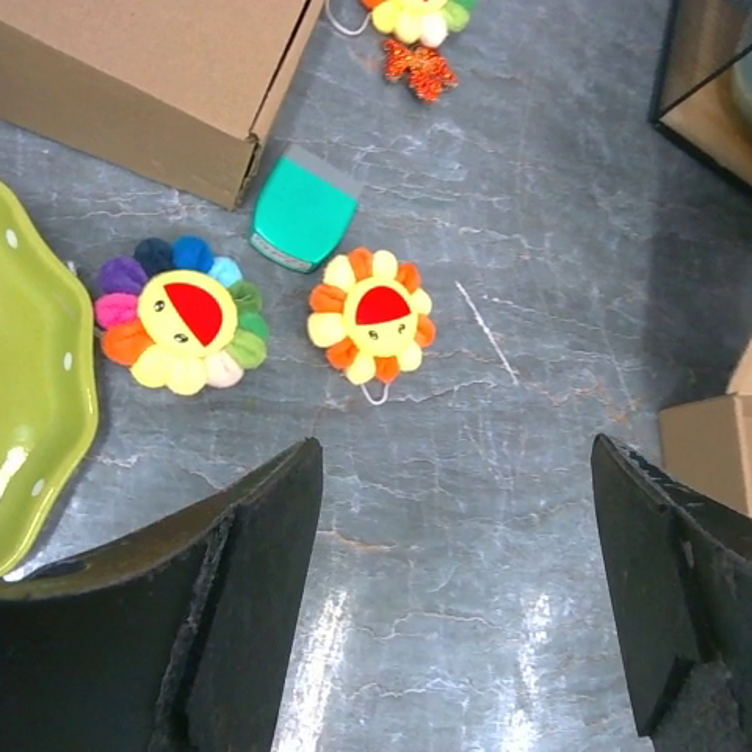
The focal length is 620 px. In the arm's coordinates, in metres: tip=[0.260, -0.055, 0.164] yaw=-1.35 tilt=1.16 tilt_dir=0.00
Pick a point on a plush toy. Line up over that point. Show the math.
Plush toy: pixel (425, 22)
Spot straight below the gripper: (305, 487)
Gap right in the image ≈ 0.049 m
Gap up in the image ≈ 0.264 m
Image right, in the arm's axes = (cos(yaw), sin(yaw)) = (cos(-1.35), sin(-1.35)) = (0.219, -0.976)
Image up, in the arm's axes = (-sin(yaw), cos(yaw)) = (0.976, 0.219)
Move = gap right × image right + gap up × image up = 0.049 × (0.219, -0.976) + 0.264 × (0.976, 0.219) = (0.268, 0.010) m
New position = tip + move = (0.260, -0.055) + (0.268, 0.010) = (0.528, -0.045) m
Length of the move = √(0.268² + 0.010²) = 0.268 m
Lined up before the move (within 0.02 m)? 0.268 ≥ 0.02, so no
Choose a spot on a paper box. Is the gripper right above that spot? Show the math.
Paper box: pixel (166, 86)
Spot straight below the gripper: (305, 487)
Gap right in the image ≈ -0.075 m
Gap up in the image ≈ 0.144 m
Image right, in the arm's axes = (cos(yaw), sin(yaw)) = (cos(-1.35), sin(-1.35)) = (0.219, -0.976)
Image up, in the arm's axes = (-sin(yaw), cos(yaw)) = (0.976, 0.219)
Move = gap right × image right + gap up × image up = -0.075 × (0.219, -0.976) + 0.144 × (0.976, 0.219) = (0.124, 0.105) m
New position = tip + move = (0.260, -0.055) + (0.124, 0.105) = (0.384, 0.050) m
Length of the move = √(0.124² + 0.105²) = 0.162 m
Lined up (within 0.02 m)? 0.162 ≥ 0.02, so no
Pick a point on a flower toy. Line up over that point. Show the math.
Flower toy: pixel (177, 309)
Spot straight below the gripper: (305, 487)
Gap right in the image ≈ -0.062 m
Gap up in the image ≈ 0.071 m
Image right, in the arm's axes = (cos(yaw), sin(yaw)) = (cos(-1.35), sin(-1.35)) = (0.219, -0.976)
Image up, in the arm's axes = (-sin(yaw), cos(yaw)) = (0.976, 0.219)
Move = gap right × image right + gap up × image up = -0.062 × (0.219, -0.976) + 0.071 × (0.976, 0.219) = (0.056, 0.076) m
New position = tip + move = (0.260, -0.055) + (0.056, 0.076) = (0.316, 0.021) m
Length of the move = √(0.056² + 0.076²) = 0.094 m
Lined up before the move (within 0.02 m)? 0.094 ≥ 0.02, so no
